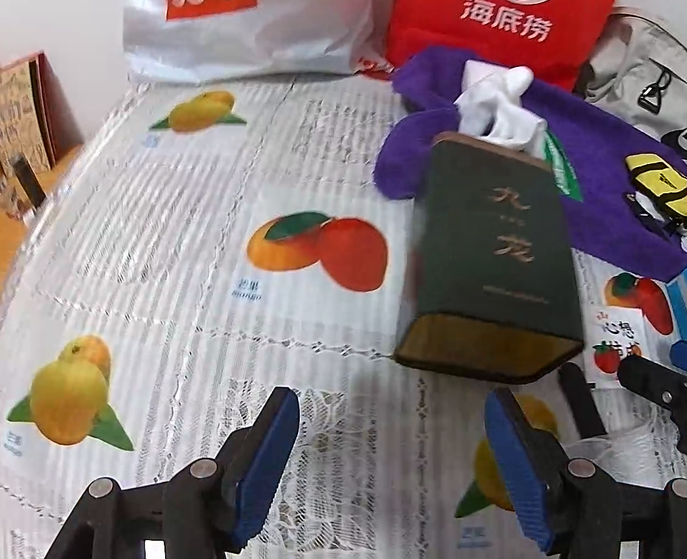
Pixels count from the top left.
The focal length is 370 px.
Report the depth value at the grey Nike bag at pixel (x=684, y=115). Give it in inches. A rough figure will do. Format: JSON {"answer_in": 11}
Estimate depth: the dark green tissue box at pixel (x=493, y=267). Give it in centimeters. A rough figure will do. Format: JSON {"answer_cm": 15}
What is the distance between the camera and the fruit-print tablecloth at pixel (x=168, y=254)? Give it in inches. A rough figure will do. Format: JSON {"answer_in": 8}
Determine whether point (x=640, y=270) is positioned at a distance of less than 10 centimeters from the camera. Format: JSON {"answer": false}
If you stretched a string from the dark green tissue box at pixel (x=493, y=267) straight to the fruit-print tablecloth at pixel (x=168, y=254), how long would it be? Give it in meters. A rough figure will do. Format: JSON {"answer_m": 0.18}
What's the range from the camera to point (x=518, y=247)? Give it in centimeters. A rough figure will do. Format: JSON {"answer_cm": 15}
